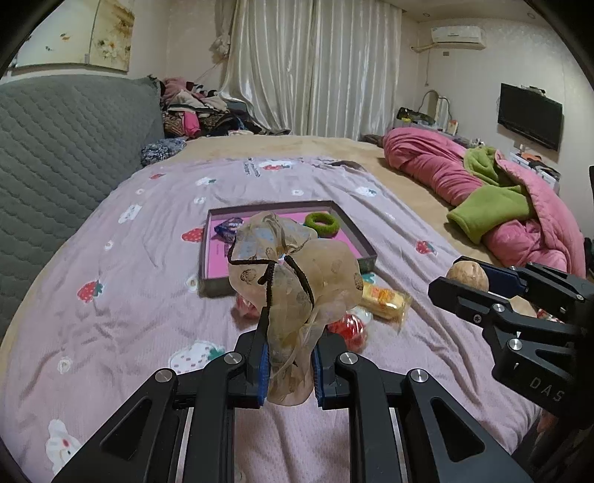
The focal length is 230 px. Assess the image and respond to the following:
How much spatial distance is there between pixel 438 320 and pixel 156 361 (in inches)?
15.99

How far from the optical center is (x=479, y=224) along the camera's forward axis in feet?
1.581

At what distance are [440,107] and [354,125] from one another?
4.479 feet

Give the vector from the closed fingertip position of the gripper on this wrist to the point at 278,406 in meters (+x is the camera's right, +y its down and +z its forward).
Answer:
(-0.015, 0.128, 0.076)

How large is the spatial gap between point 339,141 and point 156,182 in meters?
1.278

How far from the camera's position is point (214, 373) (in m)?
0.070

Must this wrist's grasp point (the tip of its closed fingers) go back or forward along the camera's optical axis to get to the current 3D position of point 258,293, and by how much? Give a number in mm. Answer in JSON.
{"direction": "back", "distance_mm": 27}

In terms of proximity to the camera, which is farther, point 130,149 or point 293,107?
point 293,107

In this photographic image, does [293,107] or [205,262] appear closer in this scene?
[205,262]

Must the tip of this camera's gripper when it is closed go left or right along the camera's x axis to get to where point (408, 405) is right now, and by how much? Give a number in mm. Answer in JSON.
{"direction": "right", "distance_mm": 39}

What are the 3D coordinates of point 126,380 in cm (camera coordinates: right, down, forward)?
(-20.8, 15.6, 19.6)

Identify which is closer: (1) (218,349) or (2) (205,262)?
(1) (218,349)

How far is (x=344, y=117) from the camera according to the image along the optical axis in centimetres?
251.7

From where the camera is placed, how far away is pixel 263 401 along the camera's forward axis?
70mm

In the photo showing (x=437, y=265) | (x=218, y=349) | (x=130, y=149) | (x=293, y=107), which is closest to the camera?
(x=218, y=349)

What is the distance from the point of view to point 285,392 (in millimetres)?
97

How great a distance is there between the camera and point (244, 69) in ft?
6.151

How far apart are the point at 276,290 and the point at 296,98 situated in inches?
111.37

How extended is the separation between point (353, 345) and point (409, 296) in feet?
0.476

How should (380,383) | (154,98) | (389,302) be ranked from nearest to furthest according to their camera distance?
(380,383) < (389,302) < (154,98)

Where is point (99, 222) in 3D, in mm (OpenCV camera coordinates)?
(-536, -89, 462)

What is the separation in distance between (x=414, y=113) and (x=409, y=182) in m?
2.649

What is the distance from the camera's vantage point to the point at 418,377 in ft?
0.209

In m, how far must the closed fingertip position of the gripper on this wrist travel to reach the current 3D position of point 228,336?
0.190

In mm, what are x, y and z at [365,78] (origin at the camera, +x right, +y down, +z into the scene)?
(942, -2277, 2221)

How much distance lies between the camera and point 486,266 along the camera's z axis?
0.384ft

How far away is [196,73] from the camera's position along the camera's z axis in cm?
179.8
